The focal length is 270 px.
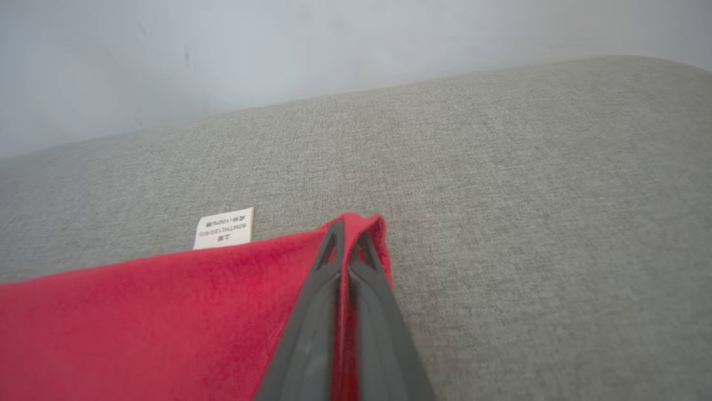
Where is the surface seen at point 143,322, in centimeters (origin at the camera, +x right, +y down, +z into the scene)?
(-7.9, 3.8, 9.6)

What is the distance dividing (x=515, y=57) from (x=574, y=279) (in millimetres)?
331

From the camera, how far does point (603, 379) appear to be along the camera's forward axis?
0.230 ft

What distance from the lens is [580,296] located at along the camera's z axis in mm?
84

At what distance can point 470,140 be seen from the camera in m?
0.136

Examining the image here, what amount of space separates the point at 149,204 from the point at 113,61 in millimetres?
278

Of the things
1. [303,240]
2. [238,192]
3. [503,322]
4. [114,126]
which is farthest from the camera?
[114,126]

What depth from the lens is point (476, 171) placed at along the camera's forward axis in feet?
0.400

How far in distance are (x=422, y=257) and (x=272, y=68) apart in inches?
12.11

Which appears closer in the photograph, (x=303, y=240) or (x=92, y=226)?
(x=303, y=240)

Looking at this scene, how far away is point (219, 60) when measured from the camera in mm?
298

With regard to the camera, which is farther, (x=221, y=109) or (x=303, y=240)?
(x=221, y=109)

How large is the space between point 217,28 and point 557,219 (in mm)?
345

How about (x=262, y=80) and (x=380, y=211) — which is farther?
(x=262, y=80)

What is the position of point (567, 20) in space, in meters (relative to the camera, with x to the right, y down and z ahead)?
(0.232, -0.221, 0.286)

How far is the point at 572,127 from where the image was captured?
0.134 meters

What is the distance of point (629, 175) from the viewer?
4.34 inches

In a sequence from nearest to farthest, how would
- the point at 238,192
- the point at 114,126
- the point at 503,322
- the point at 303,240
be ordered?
the point at 503,322 < the point at 303,240 < the point at 238,192 < the point at 114,126

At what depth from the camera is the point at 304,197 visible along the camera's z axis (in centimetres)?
12.6

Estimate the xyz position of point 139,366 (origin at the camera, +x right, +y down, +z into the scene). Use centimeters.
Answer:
(-7.3, 4.9, 8.6)

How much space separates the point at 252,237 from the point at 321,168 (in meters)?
0.048

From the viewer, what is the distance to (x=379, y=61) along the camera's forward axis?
0.309m

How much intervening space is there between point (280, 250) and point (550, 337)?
96 millimetres
